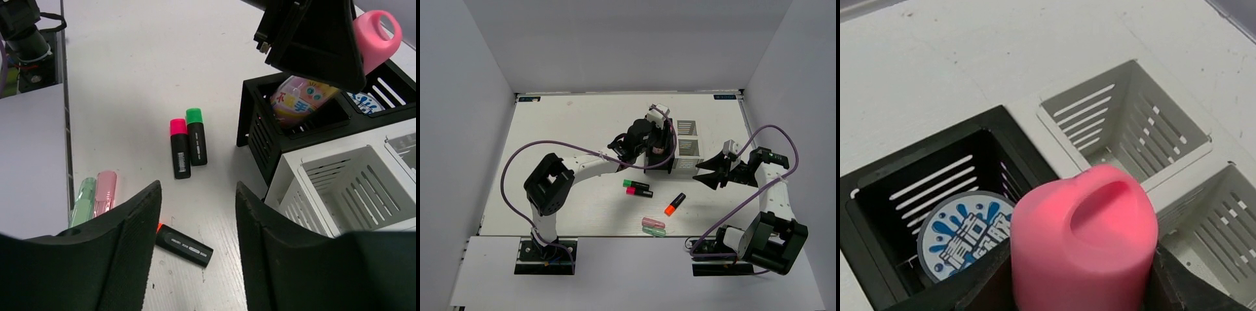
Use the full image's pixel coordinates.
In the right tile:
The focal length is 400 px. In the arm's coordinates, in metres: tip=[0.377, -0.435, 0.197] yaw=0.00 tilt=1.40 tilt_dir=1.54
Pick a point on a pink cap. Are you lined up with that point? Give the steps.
Pink cap: pixel (1083, 250)
Going straight down, the gripper lands at: (1082, 248)
Gap right in the image ≈ -0.005 m
Gap up in the image ≈ -0.016 m
Image right, in the arm's axes = (cos(yaw), sin(yaw)) = (cos(0.00), sin(0.00)) = (1.000, 0.000)
Image up, in the arm's axes = (-sin(yaw), cos(yaw)) = (0.000, 1.000)
Move = gap right * image right + gap up * image up = -0.005 * (1.000, 0.000) + (-0.016) * (0.000, 1.000) = (-0.005, -0.016) m
Goal = tip + move = (0.377, -0.435) + (-0.005, -0.016) = (0.372, -0.451) m
Distance to move = sqrt((-0.005)^2 + (-0.016)^2) = 0.017 m
Lined up (within 0.02 m)? 0.017 < 0.02, so yes
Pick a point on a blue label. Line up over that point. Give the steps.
Blue label: pixel (965, 245)
Going straight down, the gripper lands at: (1082, 248)
Gap right in the image ≈ -0.054 m
Gap up in the image ≈ 0.031 m
Image right, in the arm's axes = (cos(yaw), sin(yaw)) = (cos(0.00), sin(0.00)) = (1.000, 0.000)
Image up, in the arm's axes = (-sin(yaw), cos(yaw)) = (0.000, 1.000)
Move = gap right * image right + gap up * image up = -0.054 * (1.000, 0.000) + 0.031 * (0.000, 1.000) = (-0.054, 0.031) m
Goal = tip + move = (0.377, -0.435) + (-0.054, 0.031) = (0.323, -0.404) m
Distance to move = sqrt((-0.054)^2 + 0.031^2) = 0.062 m
Lined up already (within 0.02 m)? 0.062 >= 0.02, so no
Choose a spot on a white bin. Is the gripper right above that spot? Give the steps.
White bin: pixel (1124, 117)
Going straight down, the gripper lands at: (1082, 248)
Gap right in the image ≈ 0.044 m
Gap up in the image ≈ 0.149 m
Image right, in the arm's axes = (cos(yaw), sin(yaw)) = (cos(0.00), sin(0.00)) = (1.000, 0.000)
Image up, in the arm's axes = (-sin(yaw), cos(yaw)) = (0.000, 1.000)
Move = gap right * image right + gap up * image up = 0.044 * (1.000, 0.000) + 0.149 * (0.000, 1.000) = (0.044, 0.149) m
Goal = tip + move = (0.377, -0.435) + (0.044, 0.149) = (0.421, -0.286) m
Distance to move = sqrt(0.044^2 + 0.149^2) = 0.155 m
Lined up (within 0.02 m)? 0.155 >= 0.02, so no
